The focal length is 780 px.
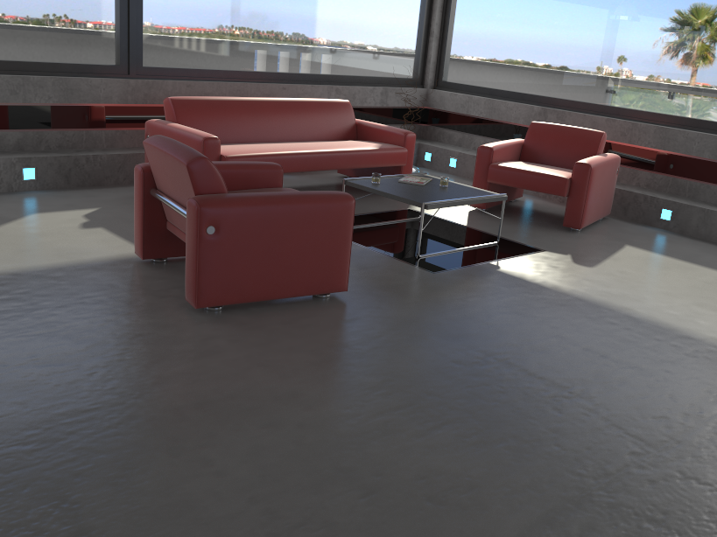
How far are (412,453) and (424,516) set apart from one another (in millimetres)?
434

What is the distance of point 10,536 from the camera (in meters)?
2.47

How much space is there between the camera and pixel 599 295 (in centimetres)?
551

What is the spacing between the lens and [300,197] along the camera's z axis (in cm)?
461

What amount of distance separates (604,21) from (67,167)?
590 centimetres

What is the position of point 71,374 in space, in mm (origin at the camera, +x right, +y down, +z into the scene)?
(-1327, 492, 3596)

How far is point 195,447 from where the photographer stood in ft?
10.1

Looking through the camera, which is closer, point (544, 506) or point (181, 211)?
point (544, 506)

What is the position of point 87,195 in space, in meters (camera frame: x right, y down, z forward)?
(-2.43, -0.65, 7.00)

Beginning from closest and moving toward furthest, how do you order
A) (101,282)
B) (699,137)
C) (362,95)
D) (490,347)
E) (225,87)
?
(490,347), (101,282), (699,137), (225,87), (362,95)

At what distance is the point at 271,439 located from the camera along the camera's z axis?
319 cm

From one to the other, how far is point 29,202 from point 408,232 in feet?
10.6

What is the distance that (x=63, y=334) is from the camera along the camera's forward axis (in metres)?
4.02

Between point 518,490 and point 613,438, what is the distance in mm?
713

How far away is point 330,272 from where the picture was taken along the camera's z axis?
15.9 ft

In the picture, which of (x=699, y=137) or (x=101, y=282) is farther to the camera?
(x=699, y=137)

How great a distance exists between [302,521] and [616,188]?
21.3 ft

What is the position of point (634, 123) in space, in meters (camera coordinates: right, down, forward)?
(2.97, -1.56, 8.36)

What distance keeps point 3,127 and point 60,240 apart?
6.60ft

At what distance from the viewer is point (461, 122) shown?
33.2ft

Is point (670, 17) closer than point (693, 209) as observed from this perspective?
No

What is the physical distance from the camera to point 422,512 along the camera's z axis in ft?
9.15

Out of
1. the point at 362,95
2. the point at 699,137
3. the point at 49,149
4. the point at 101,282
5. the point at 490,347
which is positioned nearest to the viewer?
the point at 490,347
